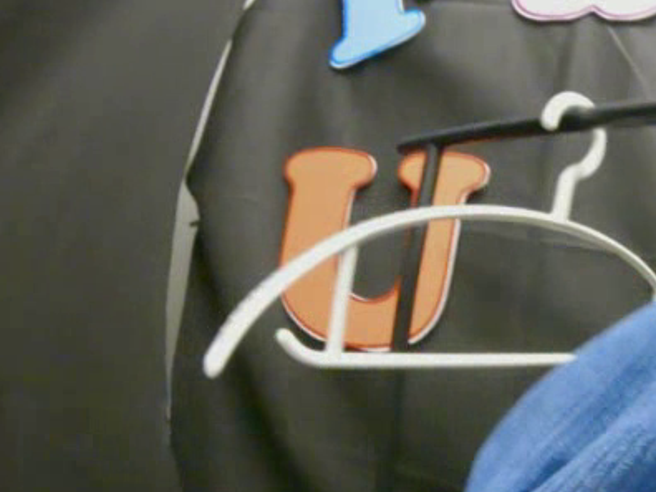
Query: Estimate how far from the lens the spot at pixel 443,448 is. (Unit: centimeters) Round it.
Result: 59 centimeters
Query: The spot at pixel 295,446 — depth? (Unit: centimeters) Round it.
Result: 71 centimeters
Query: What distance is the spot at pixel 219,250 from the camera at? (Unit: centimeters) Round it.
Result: 80 centimeters
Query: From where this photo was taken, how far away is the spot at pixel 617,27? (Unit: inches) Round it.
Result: 23 inches
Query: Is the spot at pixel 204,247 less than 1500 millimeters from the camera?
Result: yes
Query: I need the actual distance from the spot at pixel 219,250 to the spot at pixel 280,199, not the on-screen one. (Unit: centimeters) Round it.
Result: 13 centimeters
